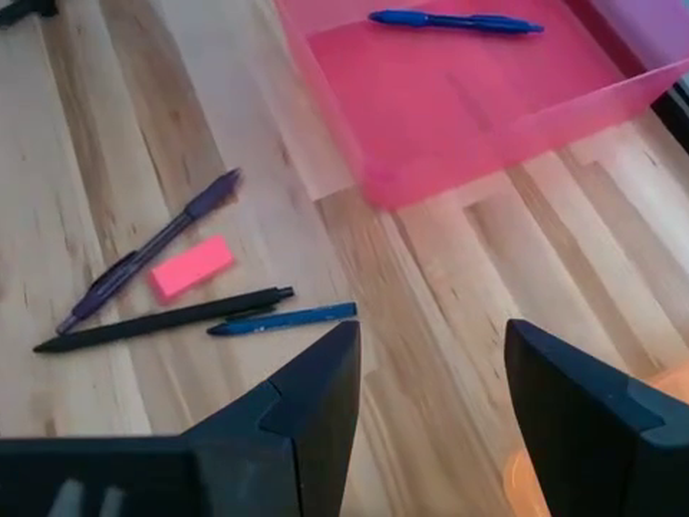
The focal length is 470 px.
Input: Would a line sliding down from the top of the photo reach the blue pen seen at <457, 22> before the pink eraser seen at <191, 269>?
Output: yes
Input: If a robot misplaced the blue pen seen at <457, 22> onto the pink eraser seen at <191, 269>'s location, which direction in the image fixes it, left or right?
Output: right
Input: Is the statement 'the pink eraser seen at <191, 269> is to the right of the gripper, as the camera sees it' false or true?
Output: false
Input: Which side of the blue pen seen at <457, 22> would you tap to send it toward the middle of the picture, right or left?
Output: right
